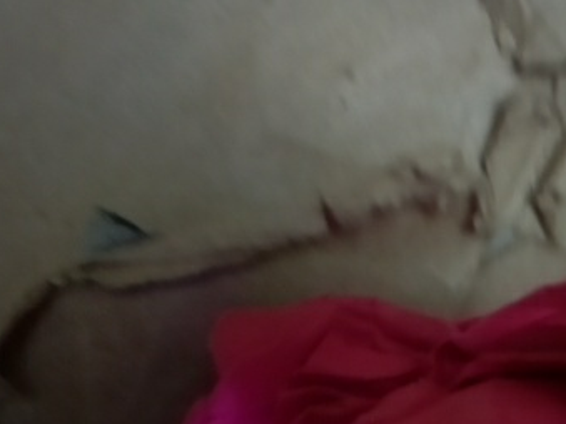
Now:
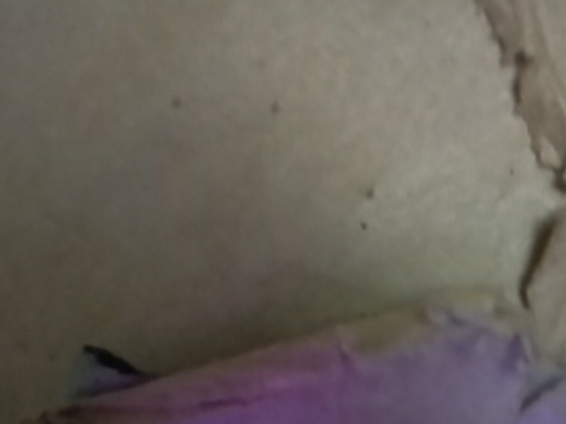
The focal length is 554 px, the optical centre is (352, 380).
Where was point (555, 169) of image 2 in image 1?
[512, 53]
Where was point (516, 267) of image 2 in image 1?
[477, 141]
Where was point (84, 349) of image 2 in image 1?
[98, 212]
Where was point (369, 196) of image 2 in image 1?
[349, 76]
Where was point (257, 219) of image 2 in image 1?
[250, 96]
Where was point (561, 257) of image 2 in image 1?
[517, 133]
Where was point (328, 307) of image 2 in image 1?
[313, 177]
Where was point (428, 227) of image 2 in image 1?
[400, 105]
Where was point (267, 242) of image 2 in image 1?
[259, 117]
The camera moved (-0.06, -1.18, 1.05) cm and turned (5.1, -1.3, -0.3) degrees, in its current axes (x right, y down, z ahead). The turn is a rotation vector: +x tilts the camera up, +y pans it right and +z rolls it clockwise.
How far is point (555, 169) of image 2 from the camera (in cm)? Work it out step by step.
In image 1: (512, 53)
Lens distortion: too large to triangulate
Depth by eye: about 6.0 cm
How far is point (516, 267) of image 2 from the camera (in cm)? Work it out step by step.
In image 1: (477, 141)
Lens distortion: small
Without the rotation = (477, 141) rotated by (-5.1, 1.3, 0.3) degrees = (487, 197)
Shift in y = 197 - 267 = -70 px
Pixels from centre = 197 - 380 = -183 px
Depth = (focal length * move down - pixels from centre * move ahead) / shift = (554 * (-1.18) - (-183) * 1.05) / (-70) = (-653.72 - (-192.15)) / (-70) = -461.57 / (-70) = 6.6 cm
